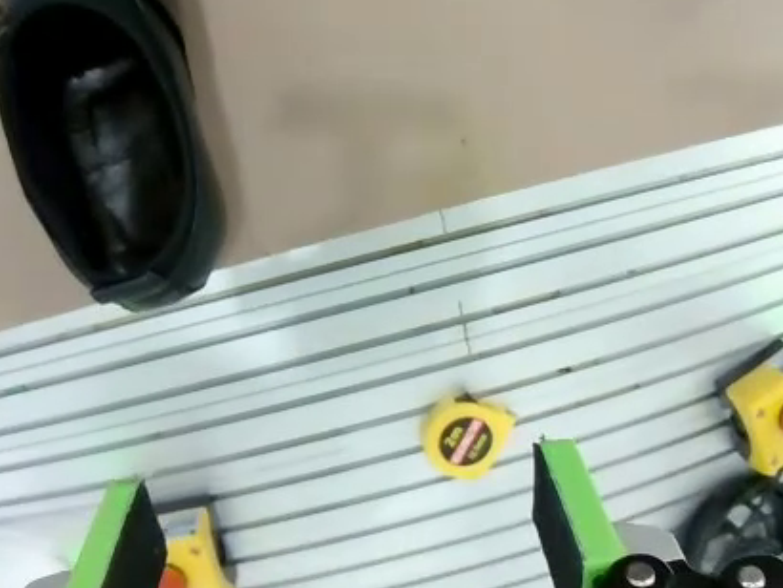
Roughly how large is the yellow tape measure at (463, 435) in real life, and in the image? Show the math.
Actual size ≈ 6.3 cm
Edges: (446, 477), (479, 399)
Apparent size = √((479 − 446)² + (477 − 399)²) = 85 px
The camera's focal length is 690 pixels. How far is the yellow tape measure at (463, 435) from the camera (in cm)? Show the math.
Distance from the camera = focal length × actual size ÷ apparent size = 690 × 6.3 ÷ 85 = 51.1 cm
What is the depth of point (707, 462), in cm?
52.5
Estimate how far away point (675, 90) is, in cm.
32.2
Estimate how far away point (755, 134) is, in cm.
46.4
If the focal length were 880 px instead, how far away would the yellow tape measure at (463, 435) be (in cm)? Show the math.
Distance from the camera = focal length × actual size ÷ apparent size = 880 × 6.3 ÷ 85 = 65.2 cm
